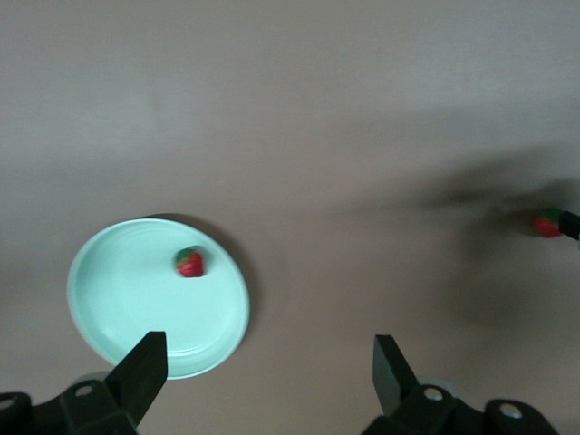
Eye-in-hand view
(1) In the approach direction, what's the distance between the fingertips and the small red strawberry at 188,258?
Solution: Approx. 20.9 centimetres.
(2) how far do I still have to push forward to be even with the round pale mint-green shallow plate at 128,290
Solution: Roughly 24.2 centimetres.
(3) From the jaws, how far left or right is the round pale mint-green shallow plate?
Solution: 18.3 centimetres left.
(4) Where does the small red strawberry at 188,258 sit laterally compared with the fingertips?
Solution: 10.1 centimetres left to line up with the small red strawberry at 188,258.
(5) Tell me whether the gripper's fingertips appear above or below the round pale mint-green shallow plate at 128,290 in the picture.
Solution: The gripper's fingertips appear below the round pale mint-green shallow plate at 128,290 in the picture.
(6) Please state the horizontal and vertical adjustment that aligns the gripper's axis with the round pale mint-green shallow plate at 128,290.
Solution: Aligning the claw with the round pale mint-green shallow plate at 128,290 in gripper coordinates takes 18.3 centimetres left and 4.0 centimetres down.
